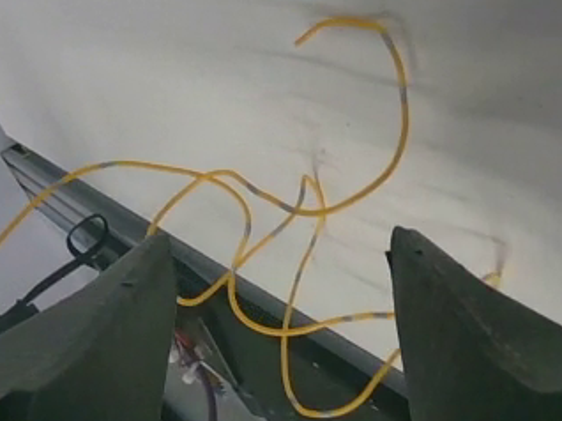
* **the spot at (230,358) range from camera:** 441 mm
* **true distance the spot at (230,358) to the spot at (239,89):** 256 mm
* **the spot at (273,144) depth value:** 227 mm
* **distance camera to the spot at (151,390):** 118 mm
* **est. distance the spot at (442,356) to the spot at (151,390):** 49 mm
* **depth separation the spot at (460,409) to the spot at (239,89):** 131 mm
